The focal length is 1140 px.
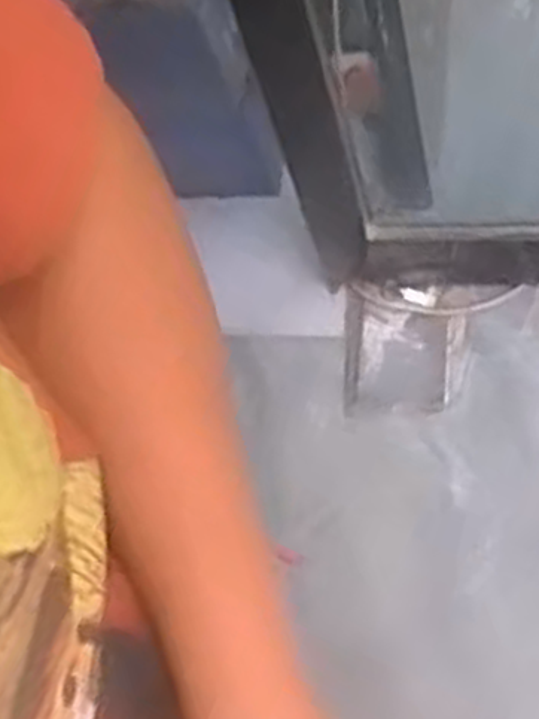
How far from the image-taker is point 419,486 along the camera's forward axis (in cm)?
149.7

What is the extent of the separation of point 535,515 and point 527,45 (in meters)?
0.799

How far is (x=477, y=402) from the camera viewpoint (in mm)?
1518

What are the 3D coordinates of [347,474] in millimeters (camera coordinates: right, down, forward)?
(106, 150, 1526)

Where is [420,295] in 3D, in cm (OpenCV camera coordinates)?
(21.1, -8.9, 156.7)

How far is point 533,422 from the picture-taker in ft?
4.907

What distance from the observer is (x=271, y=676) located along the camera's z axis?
39.4cm

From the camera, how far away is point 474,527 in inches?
57.59

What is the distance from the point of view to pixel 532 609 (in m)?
1.403

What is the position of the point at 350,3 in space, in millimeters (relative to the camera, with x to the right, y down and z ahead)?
(118, -523, 1629)

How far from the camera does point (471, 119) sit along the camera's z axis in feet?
6.076

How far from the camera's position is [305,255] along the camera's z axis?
159.9 cm

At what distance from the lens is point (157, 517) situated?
402 mm
